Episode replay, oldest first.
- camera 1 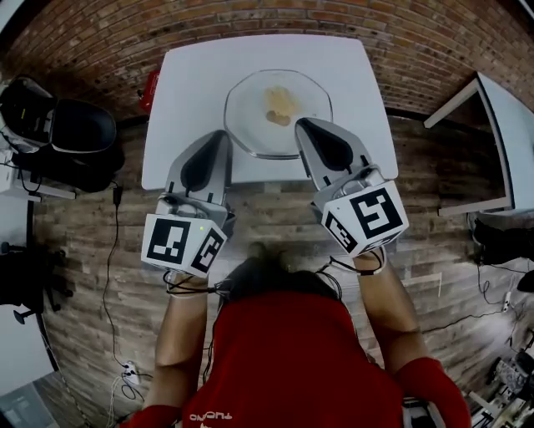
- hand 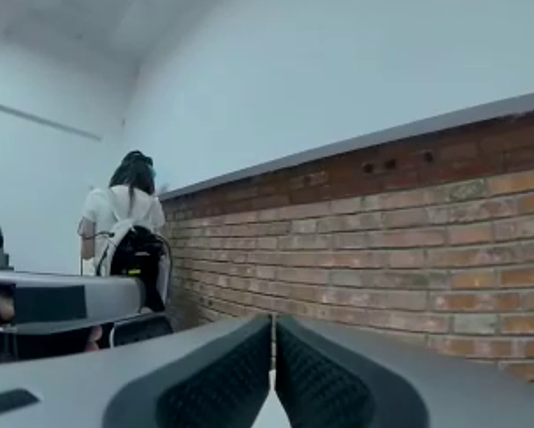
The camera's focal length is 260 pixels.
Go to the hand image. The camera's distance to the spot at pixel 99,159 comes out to two hundred forty-two centimetres.
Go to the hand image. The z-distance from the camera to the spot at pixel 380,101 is sixty-nine centimetres.
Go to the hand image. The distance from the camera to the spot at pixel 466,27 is fifty-two centimetres.
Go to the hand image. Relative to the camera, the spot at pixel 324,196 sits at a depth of ninety-six centimetres.
